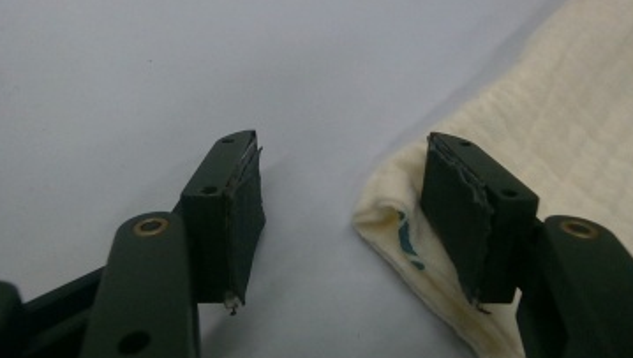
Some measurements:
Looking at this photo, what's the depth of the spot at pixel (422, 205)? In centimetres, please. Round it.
10
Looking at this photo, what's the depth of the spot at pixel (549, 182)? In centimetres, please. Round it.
11
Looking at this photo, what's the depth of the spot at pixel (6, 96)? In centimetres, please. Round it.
12
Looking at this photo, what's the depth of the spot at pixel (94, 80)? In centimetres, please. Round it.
13
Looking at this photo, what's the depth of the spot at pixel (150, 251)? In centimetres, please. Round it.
7
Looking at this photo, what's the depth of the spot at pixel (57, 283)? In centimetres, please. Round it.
10
